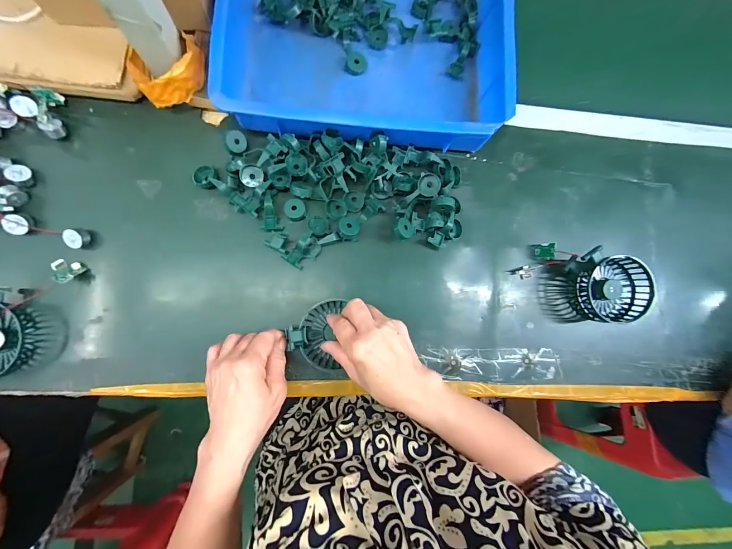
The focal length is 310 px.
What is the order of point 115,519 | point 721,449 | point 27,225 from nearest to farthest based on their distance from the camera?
point 27,225 → point 721,449 → point 115,519

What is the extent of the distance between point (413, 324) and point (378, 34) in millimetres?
416

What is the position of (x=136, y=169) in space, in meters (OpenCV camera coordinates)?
(-0.302, -0.139, 0.411)

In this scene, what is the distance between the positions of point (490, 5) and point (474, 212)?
293 millimetres

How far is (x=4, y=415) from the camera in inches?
21.08

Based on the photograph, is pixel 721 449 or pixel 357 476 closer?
pixel 357 476

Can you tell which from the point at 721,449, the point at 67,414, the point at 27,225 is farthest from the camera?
the point at 67,414

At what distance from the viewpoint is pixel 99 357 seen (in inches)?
15.21

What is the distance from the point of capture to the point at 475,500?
276 millimetres

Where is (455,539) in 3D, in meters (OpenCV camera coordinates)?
(0.072, 0.213, 0.251)

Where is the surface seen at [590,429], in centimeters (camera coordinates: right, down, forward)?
(87.5, 60.5, 121.8)

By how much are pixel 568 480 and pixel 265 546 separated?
302mm

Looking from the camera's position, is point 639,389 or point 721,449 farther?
point 721,449

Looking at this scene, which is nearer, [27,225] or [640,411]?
[27,225]

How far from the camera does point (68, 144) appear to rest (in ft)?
1.32

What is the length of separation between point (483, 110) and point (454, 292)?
262 millimetres

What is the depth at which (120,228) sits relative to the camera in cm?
40.3

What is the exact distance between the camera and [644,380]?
45.4 centimetres

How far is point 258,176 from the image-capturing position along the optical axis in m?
0.40

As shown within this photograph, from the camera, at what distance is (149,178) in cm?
41.3

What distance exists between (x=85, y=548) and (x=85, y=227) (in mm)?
1164

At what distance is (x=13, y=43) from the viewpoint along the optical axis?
15.07 inches

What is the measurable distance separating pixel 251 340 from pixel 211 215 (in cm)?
18.0
